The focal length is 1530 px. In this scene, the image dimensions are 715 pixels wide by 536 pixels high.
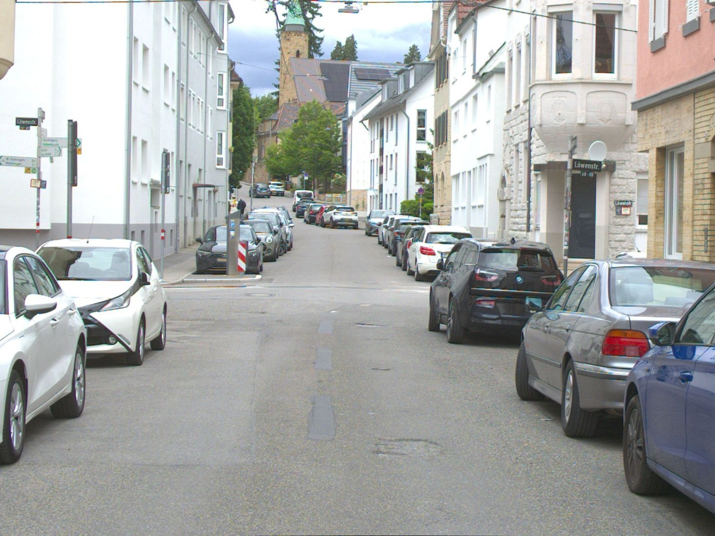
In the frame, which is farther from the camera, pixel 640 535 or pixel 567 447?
pixel 567 447

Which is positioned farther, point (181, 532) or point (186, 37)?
point (186, 37)

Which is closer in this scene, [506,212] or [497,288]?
[497,288]

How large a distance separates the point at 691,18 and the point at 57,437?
16.4 metres

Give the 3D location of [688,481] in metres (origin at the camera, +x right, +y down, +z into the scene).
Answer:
(1.78, 1.14, 8.22)

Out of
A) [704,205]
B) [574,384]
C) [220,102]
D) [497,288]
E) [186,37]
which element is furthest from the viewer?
[220,102]

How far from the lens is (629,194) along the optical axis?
40.2 m

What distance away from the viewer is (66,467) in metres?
10.1

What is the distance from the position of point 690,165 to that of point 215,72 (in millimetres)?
41964

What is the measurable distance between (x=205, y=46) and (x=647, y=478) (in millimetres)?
53922

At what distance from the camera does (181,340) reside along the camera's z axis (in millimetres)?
21750

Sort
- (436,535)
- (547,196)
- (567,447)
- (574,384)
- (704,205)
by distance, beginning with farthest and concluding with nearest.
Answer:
1. (547,196)
2. (704,205)
3. (574,384)
4. (567,447)
5. (436,535)

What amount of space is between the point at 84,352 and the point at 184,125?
41177 millimetres

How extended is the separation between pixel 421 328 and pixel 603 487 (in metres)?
15.6

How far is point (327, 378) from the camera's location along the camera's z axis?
16.2m

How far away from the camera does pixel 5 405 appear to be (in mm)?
9617

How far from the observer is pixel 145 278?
1811 cm

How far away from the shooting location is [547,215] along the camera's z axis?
4454 centimetres

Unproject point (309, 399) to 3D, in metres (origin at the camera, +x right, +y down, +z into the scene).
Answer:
(-0.45, 1.21, 14.19)

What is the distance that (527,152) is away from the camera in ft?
162

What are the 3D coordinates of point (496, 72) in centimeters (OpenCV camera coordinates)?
(539, -757, 5943)

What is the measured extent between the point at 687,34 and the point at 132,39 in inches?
776

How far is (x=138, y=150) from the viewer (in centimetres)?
4134
